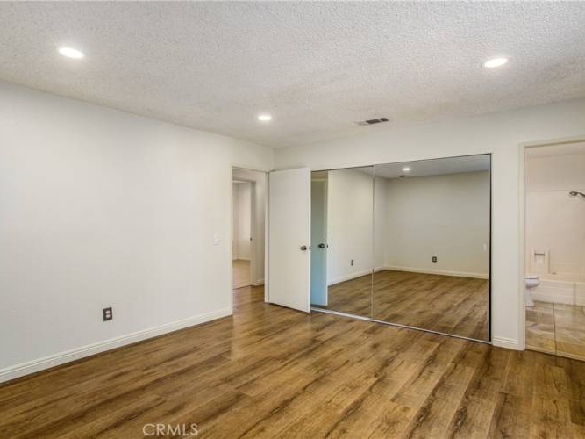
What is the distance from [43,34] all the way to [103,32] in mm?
404

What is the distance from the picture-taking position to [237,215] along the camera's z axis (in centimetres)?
1061

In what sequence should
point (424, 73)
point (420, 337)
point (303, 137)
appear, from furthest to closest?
1. point (303, 137)
2. point (420, 337)
3. point (424, 73)

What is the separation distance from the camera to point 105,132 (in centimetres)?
332

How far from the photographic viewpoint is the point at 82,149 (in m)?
3.16

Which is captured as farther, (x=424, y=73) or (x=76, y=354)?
(x=76, y=354)

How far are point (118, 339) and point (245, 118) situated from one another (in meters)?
2.82

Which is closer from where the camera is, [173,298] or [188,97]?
[188,97]

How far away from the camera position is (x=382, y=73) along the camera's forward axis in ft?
8.49

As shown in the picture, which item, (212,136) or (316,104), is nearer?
(316,104)

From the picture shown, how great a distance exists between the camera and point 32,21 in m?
1.85

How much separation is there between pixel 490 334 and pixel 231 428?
2993 millimetres

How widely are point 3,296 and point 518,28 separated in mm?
4296

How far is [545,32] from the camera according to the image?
2024 millimetres

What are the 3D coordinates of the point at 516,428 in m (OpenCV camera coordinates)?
(1.49, 1.39, 2.17)

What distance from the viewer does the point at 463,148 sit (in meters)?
3.75

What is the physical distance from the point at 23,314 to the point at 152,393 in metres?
1.40

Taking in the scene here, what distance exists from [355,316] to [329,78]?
3.24 metres

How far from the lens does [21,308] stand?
2751 millimetres

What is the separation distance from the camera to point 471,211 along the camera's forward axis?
160 inches

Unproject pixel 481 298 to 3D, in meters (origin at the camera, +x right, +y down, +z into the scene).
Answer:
(2.31, 0.96, 3.96)

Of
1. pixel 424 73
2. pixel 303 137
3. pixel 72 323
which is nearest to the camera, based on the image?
pixel 424 73

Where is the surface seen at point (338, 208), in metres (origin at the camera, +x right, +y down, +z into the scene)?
(0.74, -0.18, 5.14)
